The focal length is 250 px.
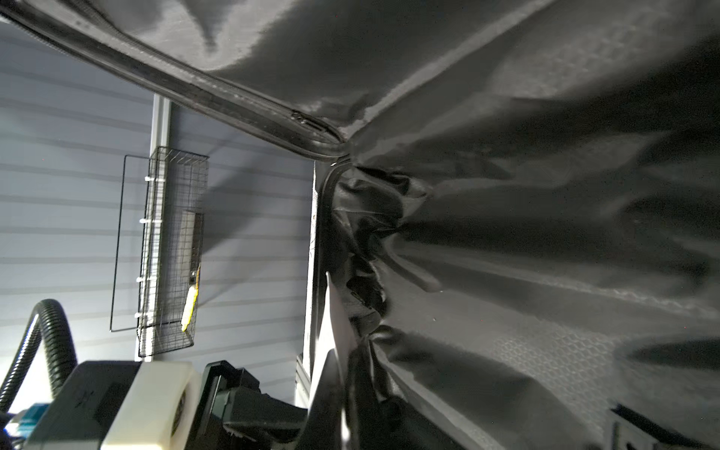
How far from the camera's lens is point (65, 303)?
0.515 meters

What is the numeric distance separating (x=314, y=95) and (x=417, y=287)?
219mm

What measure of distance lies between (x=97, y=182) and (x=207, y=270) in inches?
11.13

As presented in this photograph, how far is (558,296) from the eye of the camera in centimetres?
17.1

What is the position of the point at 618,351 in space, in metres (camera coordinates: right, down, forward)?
(0.160, 0.073, 0.148)

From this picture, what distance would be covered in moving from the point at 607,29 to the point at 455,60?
6.1cm

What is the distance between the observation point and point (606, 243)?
0.501ft

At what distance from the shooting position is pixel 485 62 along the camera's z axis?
0.422 ft

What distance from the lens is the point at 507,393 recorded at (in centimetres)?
20.2

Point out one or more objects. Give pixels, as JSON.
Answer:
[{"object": "tube", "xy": [56, 340]}]

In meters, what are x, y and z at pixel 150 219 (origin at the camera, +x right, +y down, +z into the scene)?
(-0.441, -0.001, 0.567)

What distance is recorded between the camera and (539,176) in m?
0.189

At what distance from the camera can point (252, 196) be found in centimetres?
68.0

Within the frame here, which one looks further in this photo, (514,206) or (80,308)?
(80,308)

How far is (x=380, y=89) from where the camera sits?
7.43 inches

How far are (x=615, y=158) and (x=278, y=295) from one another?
71.8cm

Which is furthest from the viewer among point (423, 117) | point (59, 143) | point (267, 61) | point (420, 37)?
point (59, 143)

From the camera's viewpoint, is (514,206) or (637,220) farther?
(514,206)
